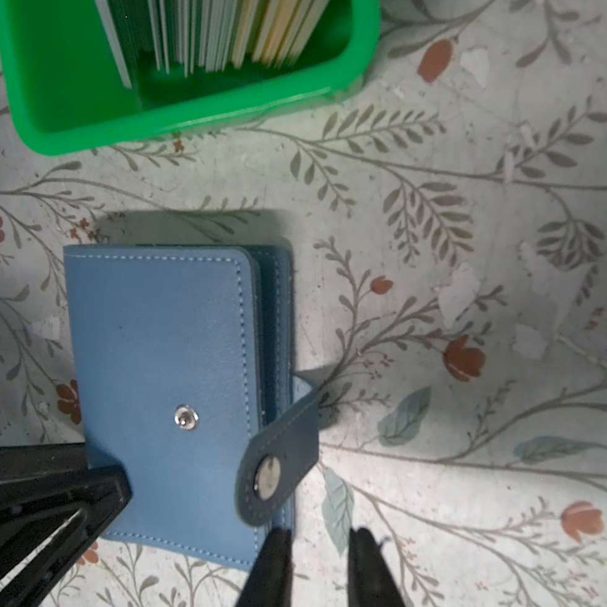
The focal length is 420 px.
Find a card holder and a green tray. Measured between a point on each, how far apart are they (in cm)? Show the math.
Card holder: at (166, 388), depth ≈ 13.7 cm
Green tray: at (55, 80), depth ≈ 11.3 cm
Offset across the image ≈ 8.5 cm
Depth offset = 13.7 - 11.3 = 2.4 cm
Distance = sqrt(offset across the image^2 + depth offset^2) = sqrt(8.5^2 + 2.4^2) = 8.8 cm
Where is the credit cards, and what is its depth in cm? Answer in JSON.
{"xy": [210, 8], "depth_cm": 9.7}
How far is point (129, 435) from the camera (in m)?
0.145
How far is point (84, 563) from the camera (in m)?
0.188
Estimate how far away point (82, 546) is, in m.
0.140
